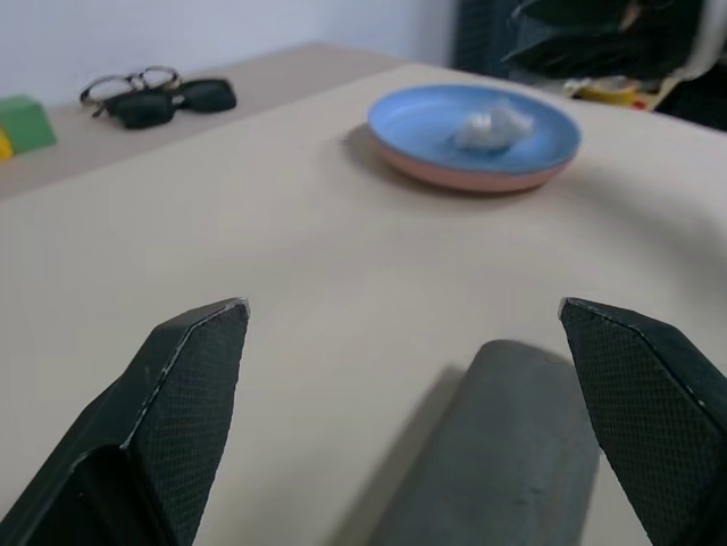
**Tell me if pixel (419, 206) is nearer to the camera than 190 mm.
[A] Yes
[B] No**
[B] No

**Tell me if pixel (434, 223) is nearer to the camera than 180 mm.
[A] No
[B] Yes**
[A] No

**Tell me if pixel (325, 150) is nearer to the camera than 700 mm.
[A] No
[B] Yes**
[B] Yes

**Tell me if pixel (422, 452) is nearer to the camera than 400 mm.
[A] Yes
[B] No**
[A] Yes

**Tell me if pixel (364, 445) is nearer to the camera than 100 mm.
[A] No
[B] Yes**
[A] No

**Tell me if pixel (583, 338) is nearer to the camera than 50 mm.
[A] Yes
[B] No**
[B] No

